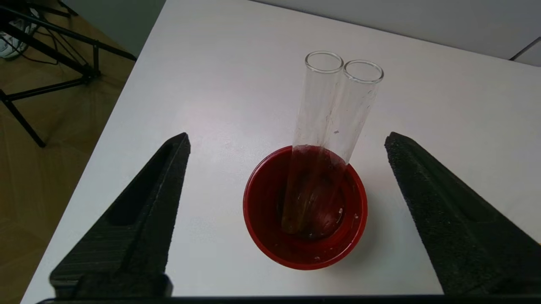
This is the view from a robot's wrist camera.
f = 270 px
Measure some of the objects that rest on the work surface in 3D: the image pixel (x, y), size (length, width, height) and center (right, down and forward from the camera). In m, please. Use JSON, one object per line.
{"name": "red cup", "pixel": [264, 192], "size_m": [0.080, 0.075, 0.092], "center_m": [0.029, 0.047, 0.225]}

